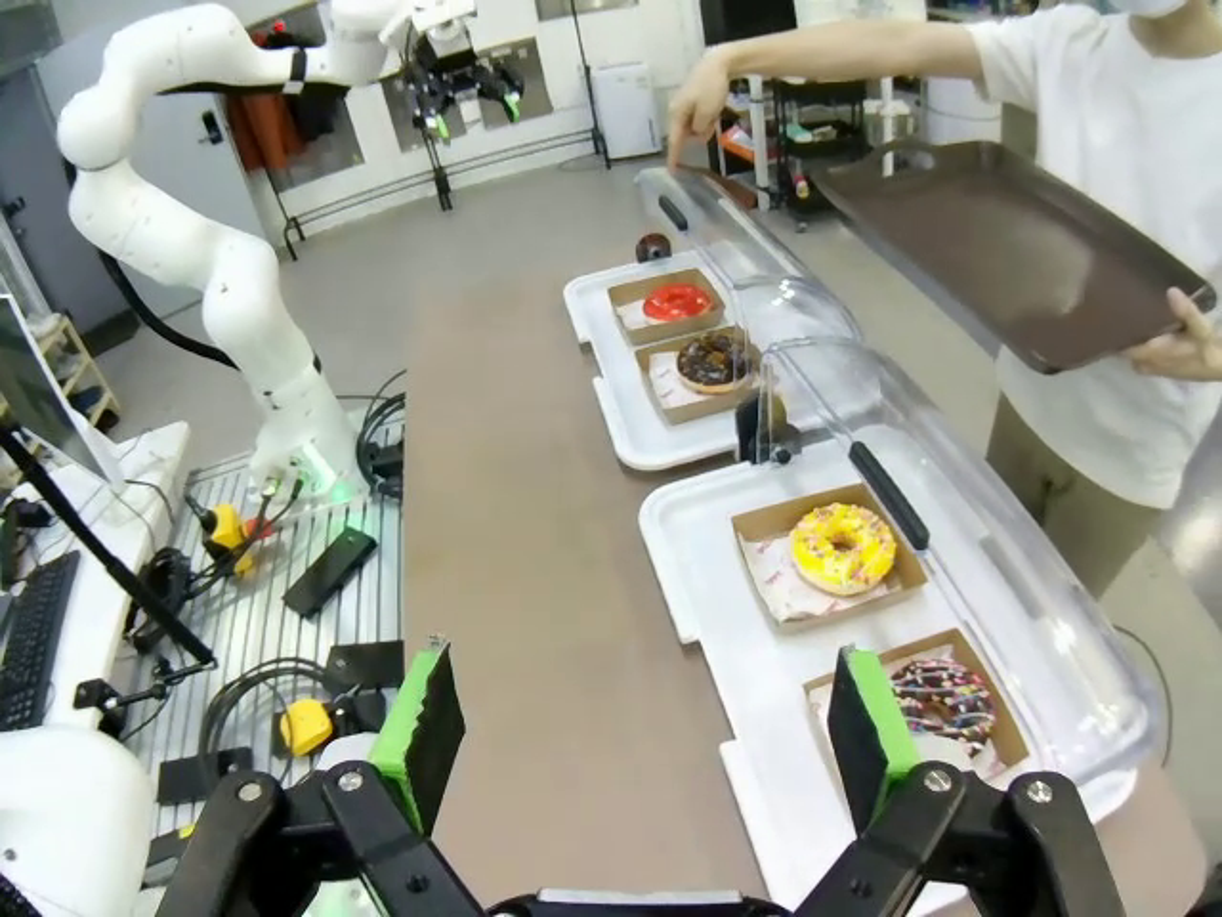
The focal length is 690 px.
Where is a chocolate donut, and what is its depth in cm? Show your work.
Pixel: (715, 363)
Edges: (679, 372), (749, 354)
Apparent span = √((749 − 679)² + (372 − 354)²) = 72 px
Actual span ≈ 8.9 cm
Depth = focal length × actual span / apparent span = 690 × 8.9 / 72 = 85.3 cm
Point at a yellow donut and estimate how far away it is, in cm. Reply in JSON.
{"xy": [842, 543], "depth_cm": 60.1}
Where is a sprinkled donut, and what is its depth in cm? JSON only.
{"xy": [944, 696], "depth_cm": 46.2}
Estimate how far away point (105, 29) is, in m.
2.50
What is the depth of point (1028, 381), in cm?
71.7
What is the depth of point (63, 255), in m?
3.21
